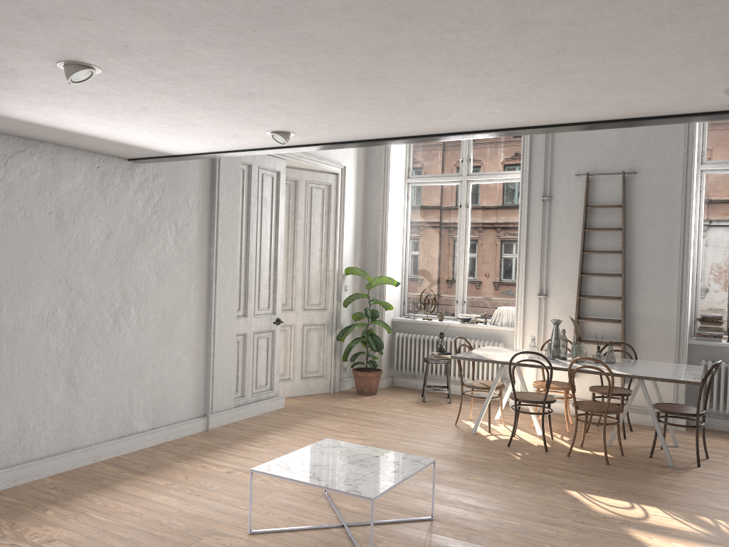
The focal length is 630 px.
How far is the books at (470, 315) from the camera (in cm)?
831.5
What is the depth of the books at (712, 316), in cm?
693.9
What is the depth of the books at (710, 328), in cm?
693.0
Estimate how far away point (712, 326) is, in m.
6.921
